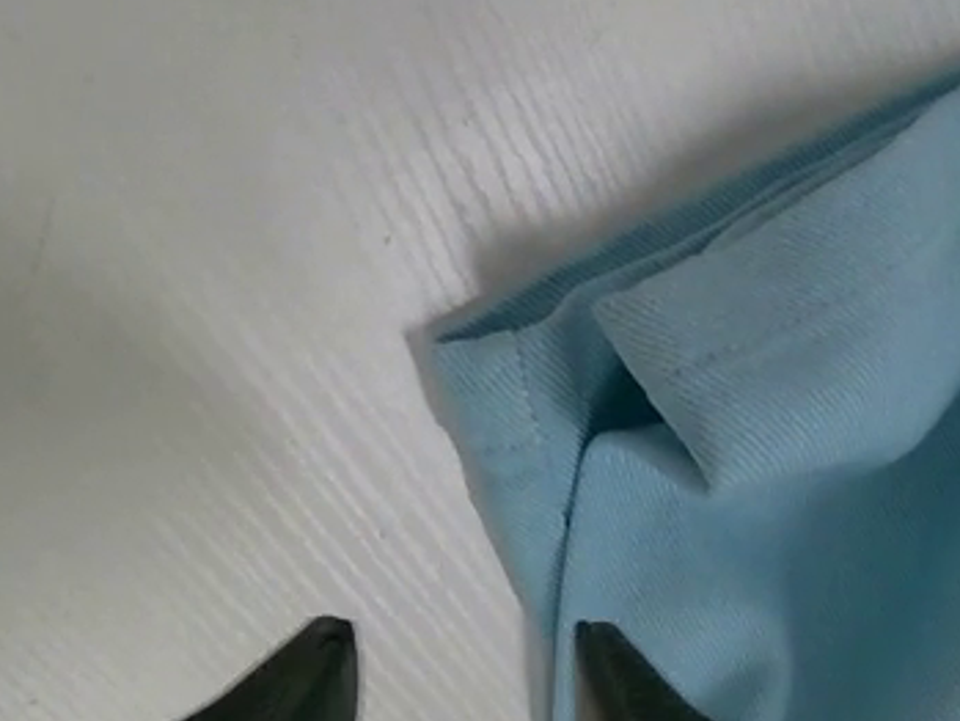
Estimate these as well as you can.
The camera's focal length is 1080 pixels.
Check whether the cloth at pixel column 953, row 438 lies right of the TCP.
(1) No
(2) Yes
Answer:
2
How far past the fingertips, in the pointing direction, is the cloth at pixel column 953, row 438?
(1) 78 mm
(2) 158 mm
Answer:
1
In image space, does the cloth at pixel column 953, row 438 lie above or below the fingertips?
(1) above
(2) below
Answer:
1
